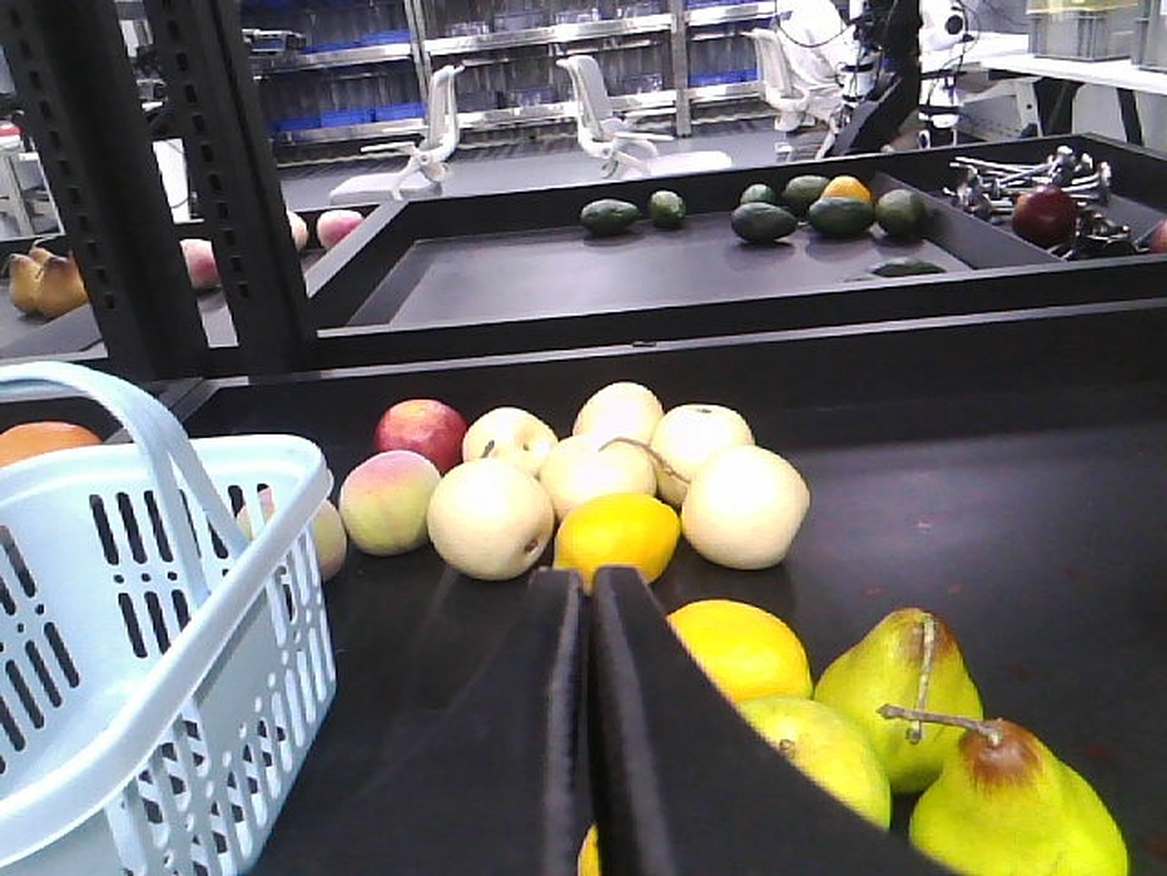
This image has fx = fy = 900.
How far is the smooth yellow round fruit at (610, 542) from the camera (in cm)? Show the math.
True size ≈ 8.1 cm
Opposite edges: (555, 542), (677, 542)
Size in the image = 677 − 555 = 122 px
Depth = focal length × true size ÷ size in the image = 900 × 8.1 ÷ 122 = 59.8 cm
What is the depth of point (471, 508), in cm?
59.8
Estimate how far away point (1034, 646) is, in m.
0.511
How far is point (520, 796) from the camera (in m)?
0.067
